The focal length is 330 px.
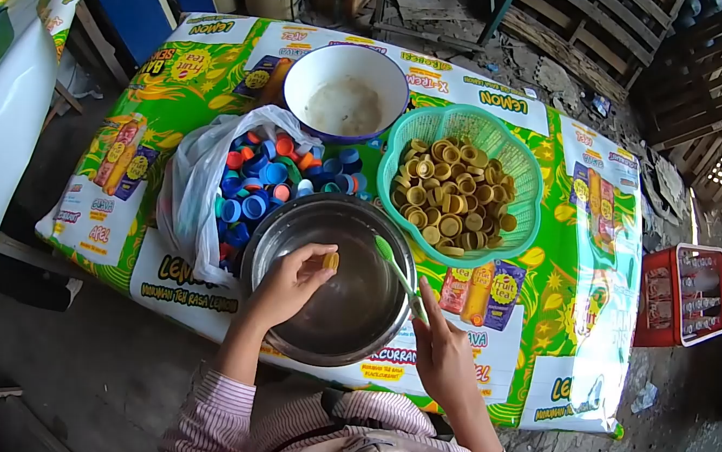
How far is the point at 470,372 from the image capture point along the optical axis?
0.321m

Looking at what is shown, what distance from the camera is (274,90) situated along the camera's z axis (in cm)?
58.8

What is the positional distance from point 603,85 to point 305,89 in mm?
2082

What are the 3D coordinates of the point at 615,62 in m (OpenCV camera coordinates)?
(1.648, -1.079, 1.493)

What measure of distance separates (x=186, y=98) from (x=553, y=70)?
2044 millimetres

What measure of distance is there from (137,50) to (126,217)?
1.164m

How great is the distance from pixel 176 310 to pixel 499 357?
52.4 cm

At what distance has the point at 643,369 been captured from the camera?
1.287m

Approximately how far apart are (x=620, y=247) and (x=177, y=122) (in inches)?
37.43

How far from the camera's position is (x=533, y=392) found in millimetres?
458

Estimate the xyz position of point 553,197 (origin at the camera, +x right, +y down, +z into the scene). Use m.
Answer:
(0.375, -0.057, 0.571)

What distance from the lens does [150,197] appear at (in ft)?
1.702

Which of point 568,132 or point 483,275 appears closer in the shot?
point 483,275

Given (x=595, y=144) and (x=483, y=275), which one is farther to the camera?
(x=595, y=144)

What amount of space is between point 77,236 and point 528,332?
0.855m

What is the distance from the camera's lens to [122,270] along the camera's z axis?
0.467 m

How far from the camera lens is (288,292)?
1.173 ft

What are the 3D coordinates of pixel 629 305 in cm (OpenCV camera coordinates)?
(56.8, 16.4, 51.9)

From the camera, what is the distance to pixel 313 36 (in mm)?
657

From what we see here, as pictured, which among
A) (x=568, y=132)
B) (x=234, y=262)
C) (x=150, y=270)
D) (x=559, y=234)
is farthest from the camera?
(x=568, y=132)

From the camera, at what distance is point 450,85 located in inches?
24.86

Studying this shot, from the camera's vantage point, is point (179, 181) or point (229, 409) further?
point (179, 181)

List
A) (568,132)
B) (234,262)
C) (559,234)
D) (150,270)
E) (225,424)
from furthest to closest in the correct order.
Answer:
(568,132)
(559,234)
(150,270)
(234,262)
(225,424)
